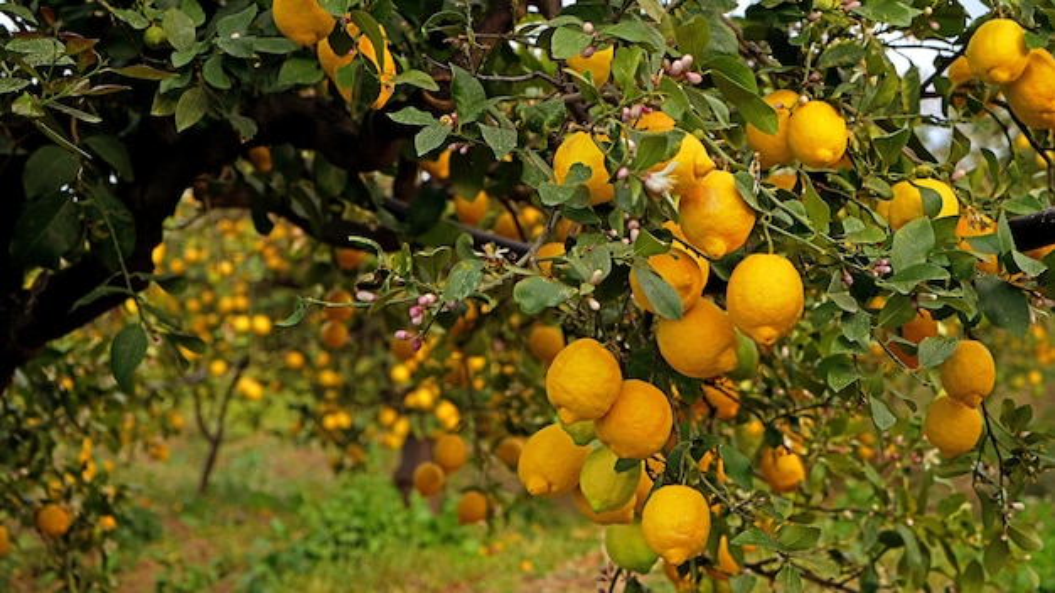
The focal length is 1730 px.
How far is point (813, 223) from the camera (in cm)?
138.5
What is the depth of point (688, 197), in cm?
133.9
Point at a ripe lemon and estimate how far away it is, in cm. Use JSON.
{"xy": [764, 297], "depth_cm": 134.2}
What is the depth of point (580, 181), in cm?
134.0
